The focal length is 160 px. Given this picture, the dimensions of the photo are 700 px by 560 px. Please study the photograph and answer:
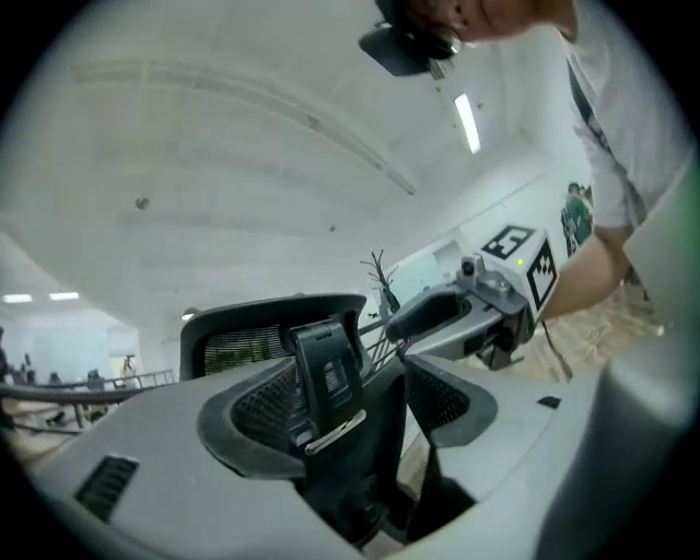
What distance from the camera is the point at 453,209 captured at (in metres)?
4.077

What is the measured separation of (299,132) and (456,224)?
442.1cm

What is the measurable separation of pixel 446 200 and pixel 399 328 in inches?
211.08

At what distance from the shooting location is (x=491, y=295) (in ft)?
0.437

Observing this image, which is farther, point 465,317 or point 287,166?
point 287,166

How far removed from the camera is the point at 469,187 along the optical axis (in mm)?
3624

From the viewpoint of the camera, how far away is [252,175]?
267.2 centimetres

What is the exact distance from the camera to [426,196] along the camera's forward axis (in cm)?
459.3

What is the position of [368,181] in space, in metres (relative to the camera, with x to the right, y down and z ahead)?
(0.470, -2.616, 4.037)

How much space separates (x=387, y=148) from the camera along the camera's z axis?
3.051 m

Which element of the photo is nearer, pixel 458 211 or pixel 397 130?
pixel 397 130

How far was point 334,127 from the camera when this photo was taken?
224.7 centimetres

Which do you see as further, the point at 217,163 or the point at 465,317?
the point at 217,163

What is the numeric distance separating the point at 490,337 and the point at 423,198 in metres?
5.643

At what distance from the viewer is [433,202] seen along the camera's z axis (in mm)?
4456

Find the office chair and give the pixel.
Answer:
(269, 327)

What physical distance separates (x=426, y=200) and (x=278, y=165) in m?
4.228

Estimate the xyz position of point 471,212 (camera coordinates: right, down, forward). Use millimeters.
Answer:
(3296, -1790, 3723)
